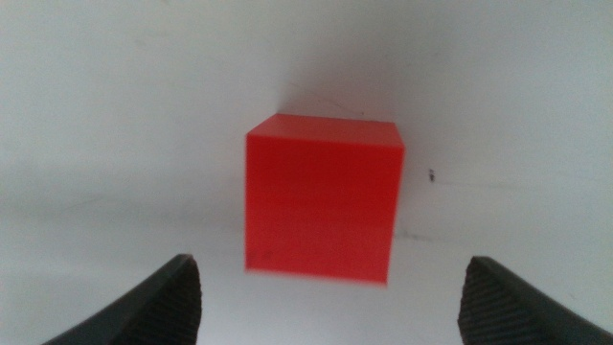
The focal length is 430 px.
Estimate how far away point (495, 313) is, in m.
0.099
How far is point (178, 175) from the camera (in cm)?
19.1
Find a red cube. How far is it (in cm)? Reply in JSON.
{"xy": [322, 199], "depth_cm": 13.7}
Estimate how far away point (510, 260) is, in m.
0.184
